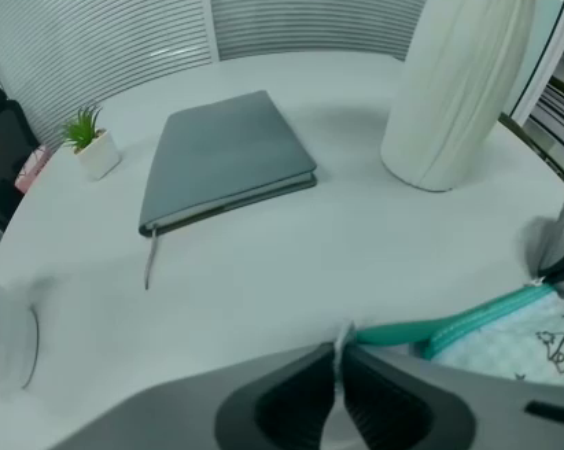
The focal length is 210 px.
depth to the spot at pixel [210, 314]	142mm.
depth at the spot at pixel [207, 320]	140mm.
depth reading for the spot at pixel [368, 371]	69mm.
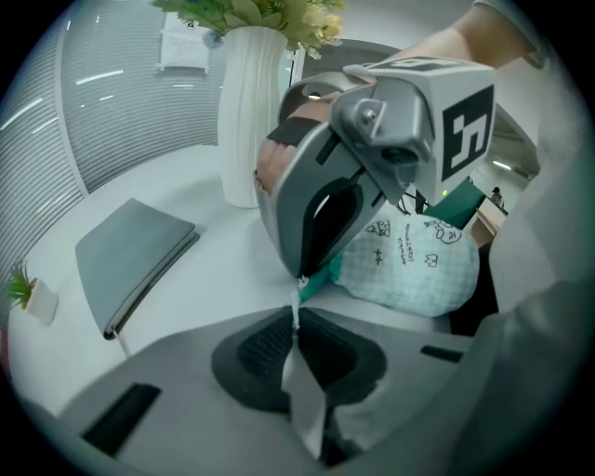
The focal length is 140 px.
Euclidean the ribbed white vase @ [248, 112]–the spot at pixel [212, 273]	177mm.
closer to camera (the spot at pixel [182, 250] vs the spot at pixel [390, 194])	The spot at pixel [390, 194].
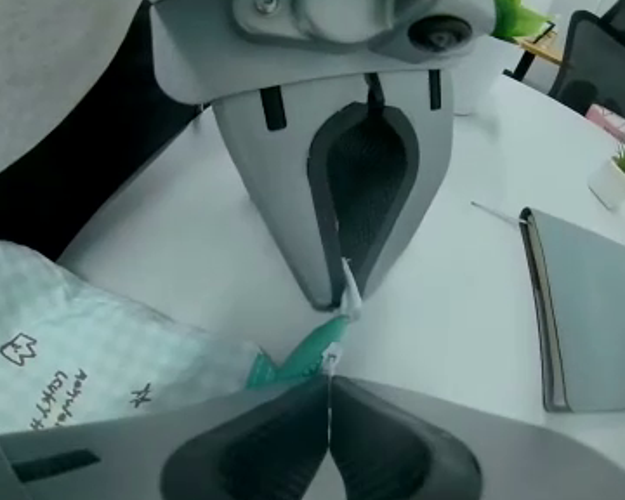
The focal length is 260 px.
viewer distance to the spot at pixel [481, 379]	116mm.
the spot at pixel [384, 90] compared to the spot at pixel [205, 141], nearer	The spot at pixel [384, 90].
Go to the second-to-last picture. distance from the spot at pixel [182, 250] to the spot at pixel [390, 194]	217mm.
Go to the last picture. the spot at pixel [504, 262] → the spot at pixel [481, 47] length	201mm.
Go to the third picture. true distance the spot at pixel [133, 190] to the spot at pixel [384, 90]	192mm.
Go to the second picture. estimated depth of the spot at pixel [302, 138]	71mm.
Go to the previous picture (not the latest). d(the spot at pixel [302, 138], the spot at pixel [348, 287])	120mm.
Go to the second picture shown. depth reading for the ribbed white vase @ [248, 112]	120mm.
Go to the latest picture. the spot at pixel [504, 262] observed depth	153mm.
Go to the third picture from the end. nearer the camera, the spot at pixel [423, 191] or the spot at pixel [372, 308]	The spot at pixel [372, 308].
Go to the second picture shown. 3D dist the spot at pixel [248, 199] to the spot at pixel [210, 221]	62mm.
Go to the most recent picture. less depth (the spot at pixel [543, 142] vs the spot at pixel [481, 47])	The spot at pixel [481, 47].
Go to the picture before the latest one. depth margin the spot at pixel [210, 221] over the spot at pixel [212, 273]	50mm.
